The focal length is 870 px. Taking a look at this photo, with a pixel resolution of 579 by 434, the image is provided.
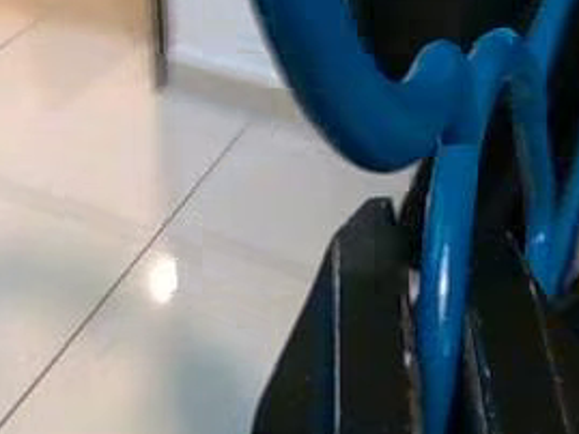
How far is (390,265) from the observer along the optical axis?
3.36 inches

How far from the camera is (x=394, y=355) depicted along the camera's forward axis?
2.97 inches

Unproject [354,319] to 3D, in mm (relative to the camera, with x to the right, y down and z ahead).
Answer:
(6, 9, 80)

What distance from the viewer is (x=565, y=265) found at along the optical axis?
0.150 meters

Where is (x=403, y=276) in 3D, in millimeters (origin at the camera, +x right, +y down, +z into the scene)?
(11, 5, 84)

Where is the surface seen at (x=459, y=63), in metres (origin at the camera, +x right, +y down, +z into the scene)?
(0.017, -0.016, 0.087)

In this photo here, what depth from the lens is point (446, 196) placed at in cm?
8.2

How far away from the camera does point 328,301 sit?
0.084 metres

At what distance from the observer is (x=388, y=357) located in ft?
0.247

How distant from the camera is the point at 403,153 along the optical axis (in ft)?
0.249

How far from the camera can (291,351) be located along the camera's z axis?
82mm

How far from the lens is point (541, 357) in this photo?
0.076 meters
